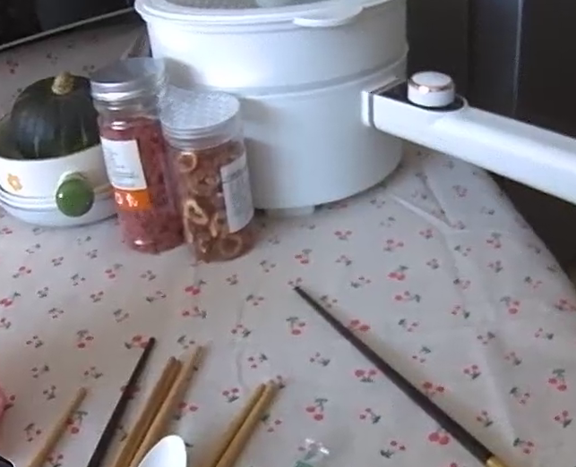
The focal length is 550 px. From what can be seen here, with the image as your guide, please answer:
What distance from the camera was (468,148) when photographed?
460 millimetres

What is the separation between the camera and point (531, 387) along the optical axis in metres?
0.38

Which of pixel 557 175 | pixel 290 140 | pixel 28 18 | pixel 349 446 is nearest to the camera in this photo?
pixel 349 446

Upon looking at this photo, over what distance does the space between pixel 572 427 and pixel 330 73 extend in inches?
11.90

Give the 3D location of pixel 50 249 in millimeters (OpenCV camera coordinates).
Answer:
(-204, 13, 545)

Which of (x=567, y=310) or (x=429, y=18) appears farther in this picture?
(x=429, y=18)

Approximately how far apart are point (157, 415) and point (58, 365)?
91mm

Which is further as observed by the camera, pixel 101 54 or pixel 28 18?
pixel 101 54

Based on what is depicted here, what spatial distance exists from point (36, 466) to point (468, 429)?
25.5 centimetres

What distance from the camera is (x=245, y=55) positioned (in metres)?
0.47

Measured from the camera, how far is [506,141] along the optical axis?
1.435ft

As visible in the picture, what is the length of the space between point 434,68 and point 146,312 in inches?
18.97

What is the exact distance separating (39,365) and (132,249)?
0.462 ft

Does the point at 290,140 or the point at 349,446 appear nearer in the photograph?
the point at 349,446

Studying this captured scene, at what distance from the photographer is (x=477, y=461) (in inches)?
13.41

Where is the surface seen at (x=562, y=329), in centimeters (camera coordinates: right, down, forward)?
(18.7, 6.5, 42.1)

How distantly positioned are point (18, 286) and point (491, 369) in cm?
36.6

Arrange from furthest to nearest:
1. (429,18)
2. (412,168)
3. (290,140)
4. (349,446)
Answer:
(429,18) > (412,168) > (290,140) > (349,446)

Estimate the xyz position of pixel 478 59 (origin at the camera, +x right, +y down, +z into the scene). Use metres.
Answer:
(0.214, -0.197, 0.708)

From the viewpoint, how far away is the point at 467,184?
0.59 metres

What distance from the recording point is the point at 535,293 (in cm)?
45.6

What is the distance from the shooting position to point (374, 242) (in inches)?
20.57

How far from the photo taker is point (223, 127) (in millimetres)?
458
